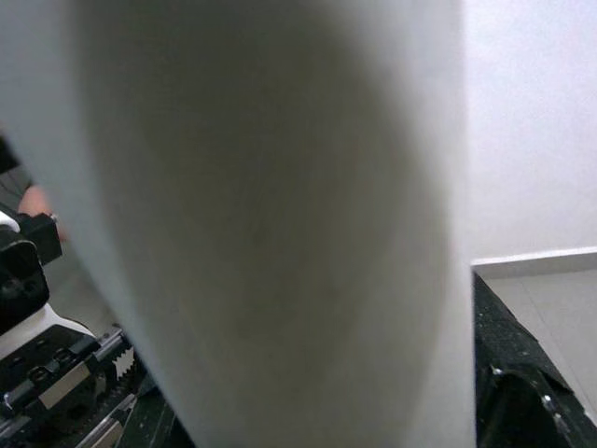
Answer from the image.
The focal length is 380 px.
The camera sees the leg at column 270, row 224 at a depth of 6 centimetres.
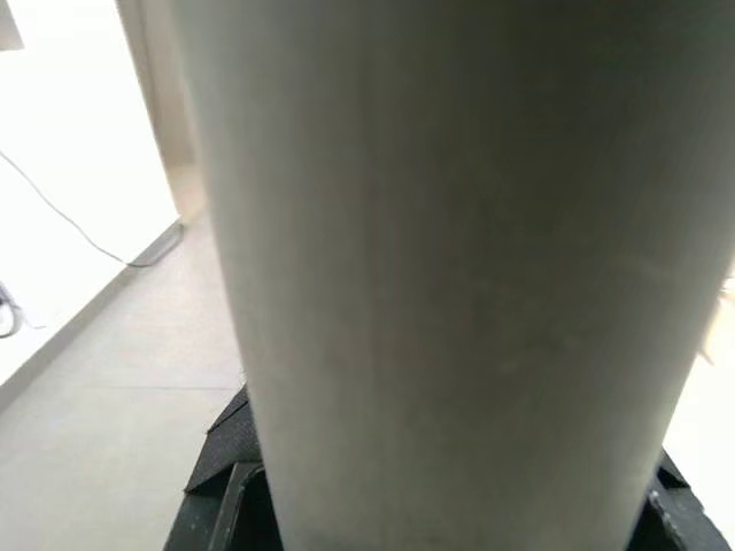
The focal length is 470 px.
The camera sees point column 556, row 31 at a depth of 4 centimetres.
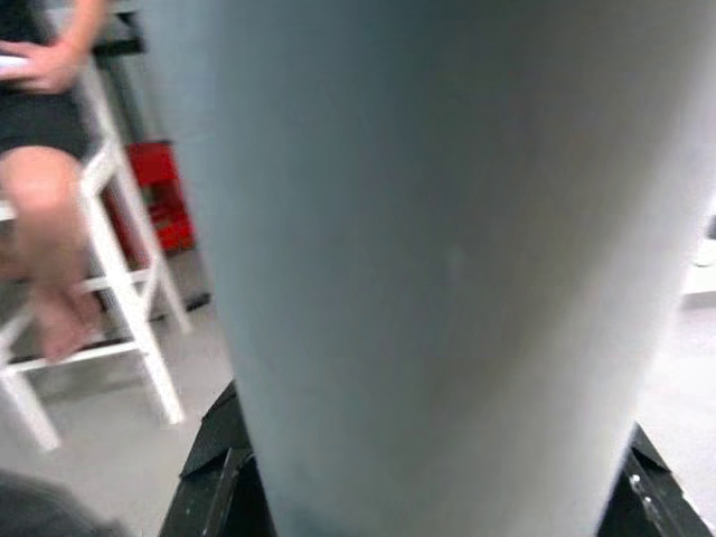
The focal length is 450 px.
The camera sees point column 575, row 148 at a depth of 7 centimetres.
